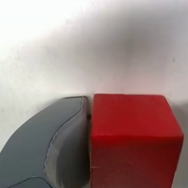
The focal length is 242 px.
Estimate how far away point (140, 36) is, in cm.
11.8
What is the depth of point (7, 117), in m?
0.148
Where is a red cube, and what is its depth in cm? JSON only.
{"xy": [134, 142], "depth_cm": 10.3}
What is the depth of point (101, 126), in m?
0.107
